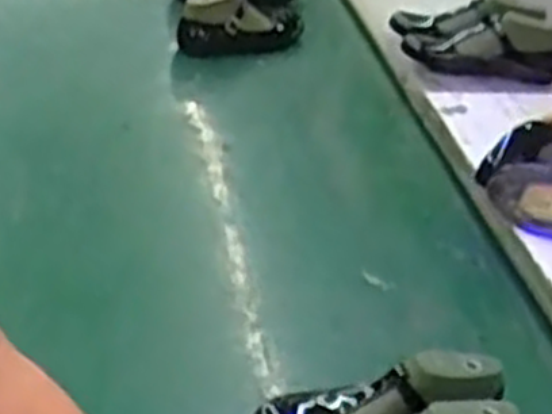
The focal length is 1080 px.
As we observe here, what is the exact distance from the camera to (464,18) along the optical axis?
167.6cm

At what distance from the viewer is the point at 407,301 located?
121.5 centimetres

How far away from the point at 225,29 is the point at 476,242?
2.157 feet

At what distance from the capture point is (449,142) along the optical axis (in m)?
1.502

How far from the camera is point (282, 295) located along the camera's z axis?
1.261 metres

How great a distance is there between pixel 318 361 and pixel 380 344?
0.225 feet

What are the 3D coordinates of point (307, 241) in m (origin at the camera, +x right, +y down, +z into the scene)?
(0.038, 0.042, 1.337)

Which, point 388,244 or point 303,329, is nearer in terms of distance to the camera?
point 303,329

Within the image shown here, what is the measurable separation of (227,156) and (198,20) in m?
0.310

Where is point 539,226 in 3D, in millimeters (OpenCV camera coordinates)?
(297, 21, 1258)

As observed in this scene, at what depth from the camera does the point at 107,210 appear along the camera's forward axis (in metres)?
1.342

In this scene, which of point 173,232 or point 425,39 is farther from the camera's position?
point 425,39

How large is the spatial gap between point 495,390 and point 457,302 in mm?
260

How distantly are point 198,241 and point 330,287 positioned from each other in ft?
0.531

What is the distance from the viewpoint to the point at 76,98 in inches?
61.11

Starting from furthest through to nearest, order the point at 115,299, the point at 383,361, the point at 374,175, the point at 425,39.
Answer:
1. the point at 425,39
2. the point at 374,175
3. the point at 115,299
4. the point at 383,361

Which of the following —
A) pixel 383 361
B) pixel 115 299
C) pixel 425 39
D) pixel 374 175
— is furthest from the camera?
pixel 425 39

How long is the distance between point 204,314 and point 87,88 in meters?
0.526

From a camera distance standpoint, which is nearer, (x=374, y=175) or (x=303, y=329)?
(x=303, y=329)

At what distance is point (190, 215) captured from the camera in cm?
126.3

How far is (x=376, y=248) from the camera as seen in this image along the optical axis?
129.7 cm

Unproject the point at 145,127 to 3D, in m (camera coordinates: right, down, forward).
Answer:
(-0.176, -0.107, 1.441)

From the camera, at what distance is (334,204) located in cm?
141.2
